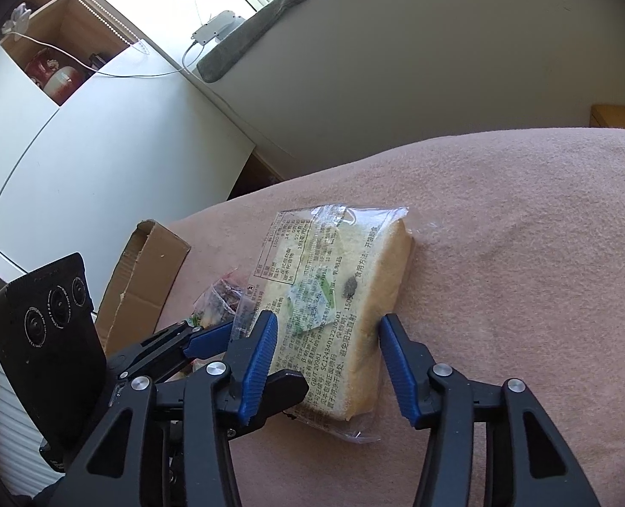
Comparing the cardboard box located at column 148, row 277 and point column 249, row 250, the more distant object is the cardboard box located at column 148, row 277.
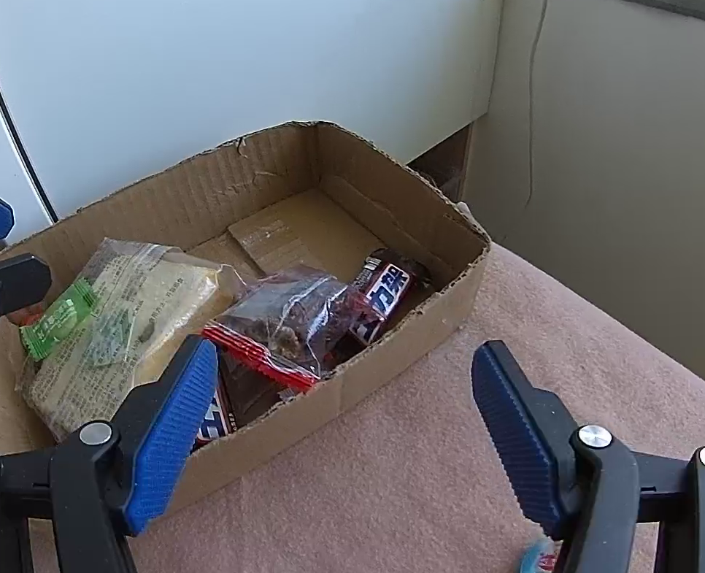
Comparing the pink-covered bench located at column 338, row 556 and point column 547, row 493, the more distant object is the pink-covered bench located at column 338, row 556.
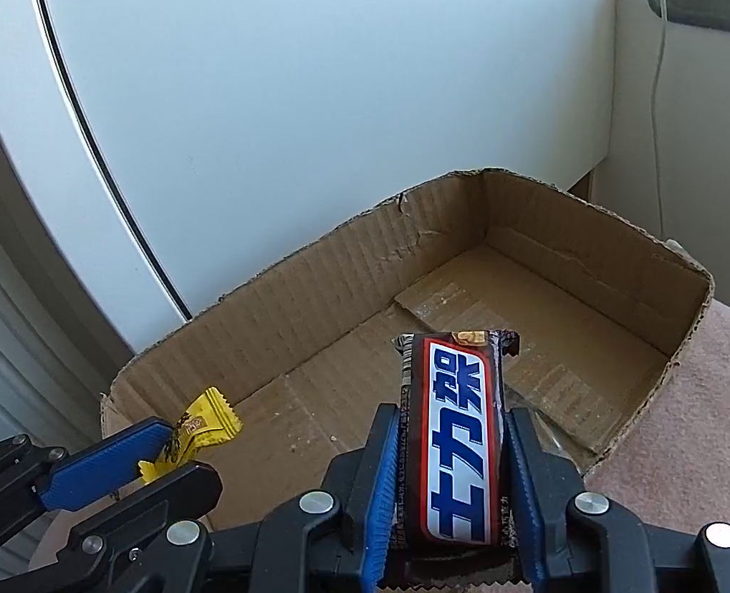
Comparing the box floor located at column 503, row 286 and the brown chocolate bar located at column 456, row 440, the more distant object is the box floor.
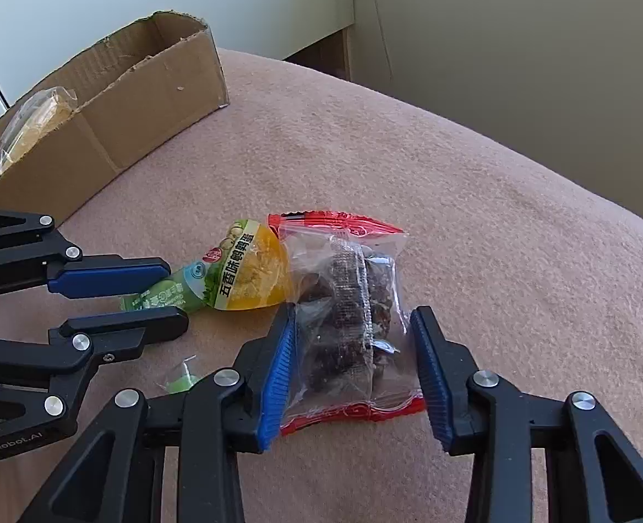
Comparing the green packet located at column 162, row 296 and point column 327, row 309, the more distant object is the green packet located at column 162, row 296.
